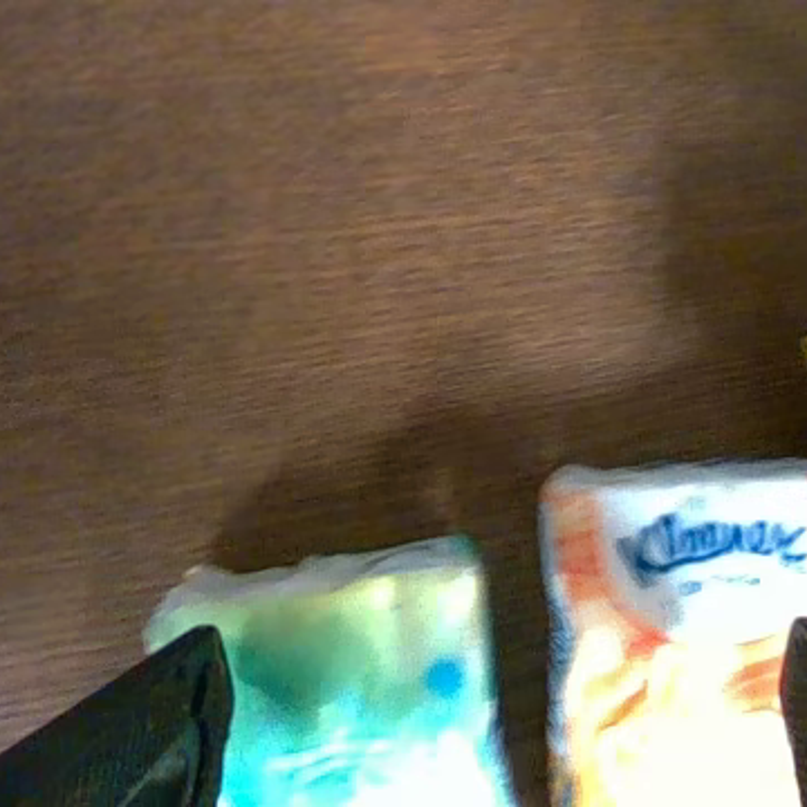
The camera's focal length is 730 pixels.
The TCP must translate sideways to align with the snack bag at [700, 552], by 2.9 cm to the right.
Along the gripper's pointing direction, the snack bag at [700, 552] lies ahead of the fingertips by 1.8 cm.
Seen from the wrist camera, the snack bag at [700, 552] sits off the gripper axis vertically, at 0.4 cm up.
